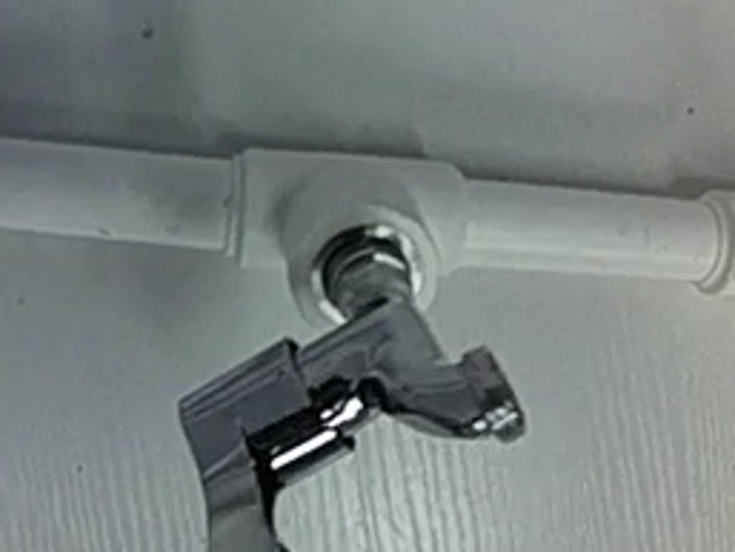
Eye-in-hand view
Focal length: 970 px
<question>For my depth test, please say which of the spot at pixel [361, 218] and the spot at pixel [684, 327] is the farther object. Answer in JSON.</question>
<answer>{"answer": "spot at pixel [684, 327]"}</answer>
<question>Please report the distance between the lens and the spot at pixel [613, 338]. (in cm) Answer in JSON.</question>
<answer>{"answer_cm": 31.3}</answer>
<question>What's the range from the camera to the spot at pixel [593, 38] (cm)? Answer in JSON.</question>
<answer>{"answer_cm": 31.0}</answer>
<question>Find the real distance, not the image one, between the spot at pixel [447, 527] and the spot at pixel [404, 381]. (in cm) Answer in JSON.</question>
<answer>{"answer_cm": 11.8}</answer>
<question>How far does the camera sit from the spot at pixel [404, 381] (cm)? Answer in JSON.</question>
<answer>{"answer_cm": 20.2}</answer>
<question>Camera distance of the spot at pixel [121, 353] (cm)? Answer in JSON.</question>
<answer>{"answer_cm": 28.4}</answer>
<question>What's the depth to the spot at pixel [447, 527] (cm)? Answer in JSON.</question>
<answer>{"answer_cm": 30.4}</answer>
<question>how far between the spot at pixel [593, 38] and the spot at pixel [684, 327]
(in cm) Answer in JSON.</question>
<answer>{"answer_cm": 10.1}</answer>
